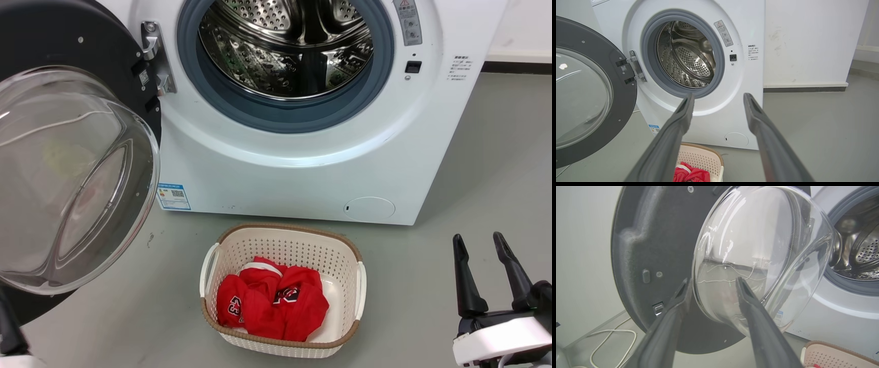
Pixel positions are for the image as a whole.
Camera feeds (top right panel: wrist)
Depth estimate for the machine at (750, 88), please.
A: 43.9 centimeters B: 4.6 centimeters C: 20.7 centimeters D: 9.8 centimeters
A
How far into the scene is point (786, 21), counting from the camera?
A: 79.6 centimeters B: 140.6 centimeters C: 45.0 centimeters
A
Distance of point (807, 12) from the lens?
A: 74.8 centimeters B: 53.0 centimeters
A
Tell me how far it is between the machine at (750, 88) and point (677, 132).
A: 24.2 centimeters B: 39.0 centimeters C: 62.7 centimeters D: 15.1 centimeters
B
